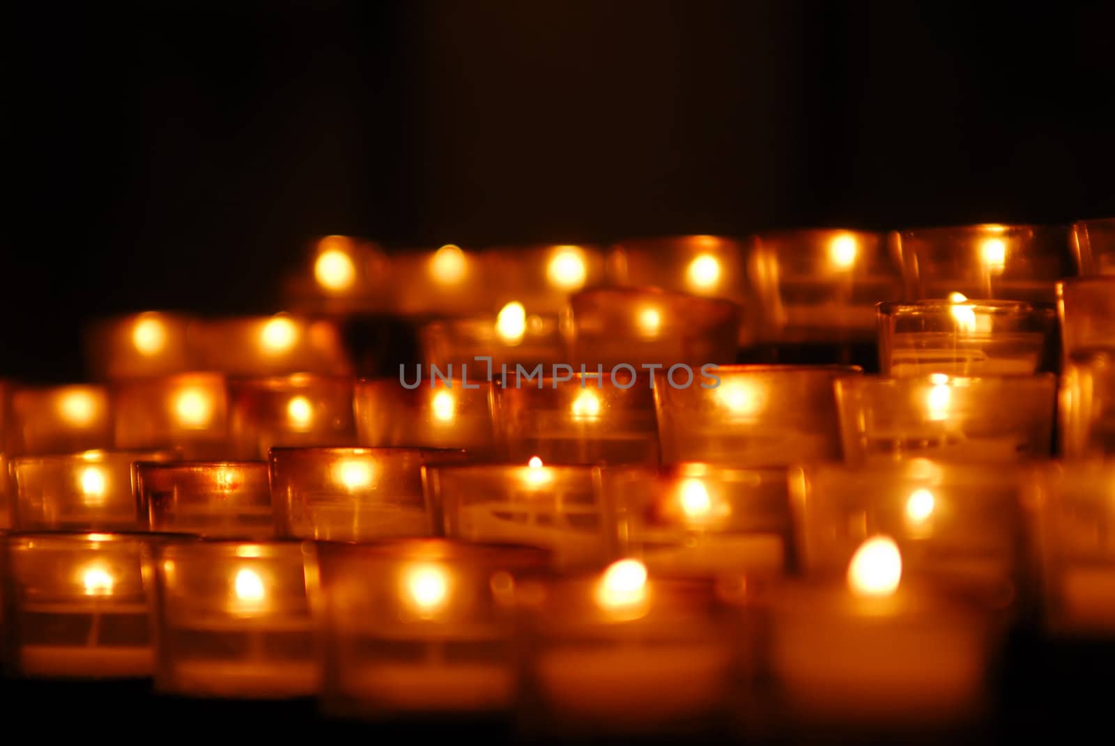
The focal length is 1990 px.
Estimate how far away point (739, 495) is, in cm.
62.2
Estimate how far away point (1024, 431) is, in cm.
64.4
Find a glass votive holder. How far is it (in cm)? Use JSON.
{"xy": [421, 628], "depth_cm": 59.3}
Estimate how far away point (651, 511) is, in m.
0.630
